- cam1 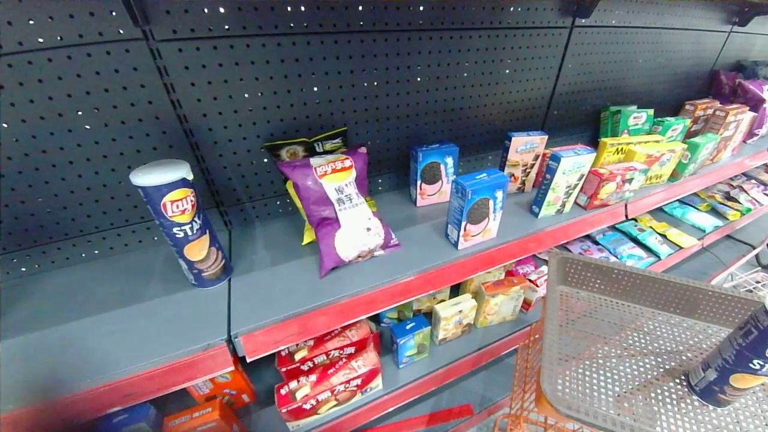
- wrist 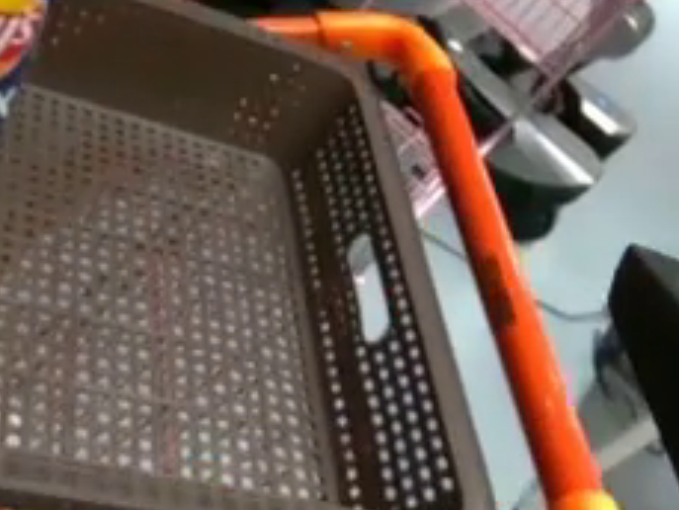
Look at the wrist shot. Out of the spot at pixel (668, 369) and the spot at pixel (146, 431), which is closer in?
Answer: The spot at pixel (668, 369).
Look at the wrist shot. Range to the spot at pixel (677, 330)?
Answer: 11.4 cm.
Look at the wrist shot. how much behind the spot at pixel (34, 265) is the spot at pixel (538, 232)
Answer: 193.3 cm.
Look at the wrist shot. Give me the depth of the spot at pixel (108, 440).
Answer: 45.8 cm.
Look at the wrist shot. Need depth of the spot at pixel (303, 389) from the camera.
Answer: 55.3 cm.
